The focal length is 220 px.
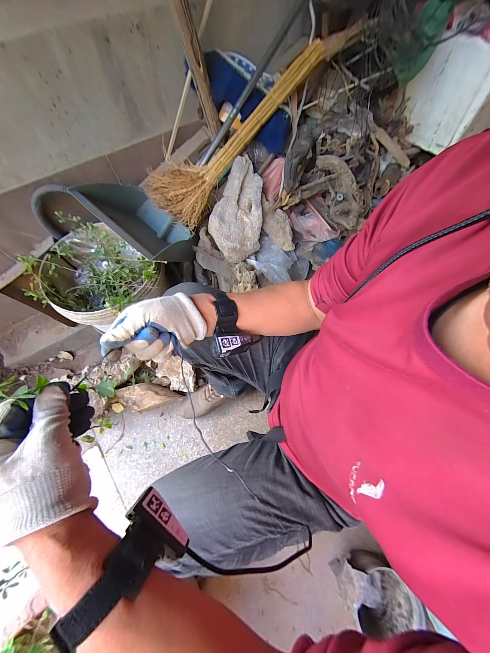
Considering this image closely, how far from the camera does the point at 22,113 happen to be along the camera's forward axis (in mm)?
513

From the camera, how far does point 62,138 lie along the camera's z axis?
1.900ft

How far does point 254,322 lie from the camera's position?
0.364 m

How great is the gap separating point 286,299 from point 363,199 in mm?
530

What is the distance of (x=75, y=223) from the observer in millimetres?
635

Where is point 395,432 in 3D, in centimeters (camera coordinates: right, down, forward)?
(12.4, 8.8, 18.2)

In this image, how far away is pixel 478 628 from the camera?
0.110 meters

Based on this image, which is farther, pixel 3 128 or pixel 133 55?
pixel 133 55

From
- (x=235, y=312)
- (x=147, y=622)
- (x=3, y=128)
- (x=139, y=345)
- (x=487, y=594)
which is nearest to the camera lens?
(x=487, y=594)

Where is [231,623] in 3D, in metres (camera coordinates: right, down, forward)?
(-0.012, 0.261, 0.194)

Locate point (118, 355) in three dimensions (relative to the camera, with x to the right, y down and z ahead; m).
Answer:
(-0.162, 0.037, 0.284)

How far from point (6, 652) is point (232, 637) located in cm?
48.8

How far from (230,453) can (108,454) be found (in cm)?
49.5

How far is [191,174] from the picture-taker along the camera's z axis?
600mm

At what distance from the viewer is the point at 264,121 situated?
577mm

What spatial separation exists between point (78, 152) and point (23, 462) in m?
0.788

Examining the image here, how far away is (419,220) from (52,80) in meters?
0.820

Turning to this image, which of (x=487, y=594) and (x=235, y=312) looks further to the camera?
(x=235, y=312)

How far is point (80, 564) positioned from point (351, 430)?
0.833 feet

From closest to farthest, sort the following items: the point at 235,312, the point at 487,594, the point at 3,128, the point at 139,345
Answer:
1. the point at 487,594
2. the point at 139,345
3. the point at 235,312
4. the point at 3,128

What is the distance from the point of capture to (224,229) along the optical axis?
0.610m

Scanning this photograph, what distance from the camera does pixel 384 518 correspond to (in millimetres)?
164

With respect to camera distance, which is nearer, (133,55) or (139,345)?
(139,345)
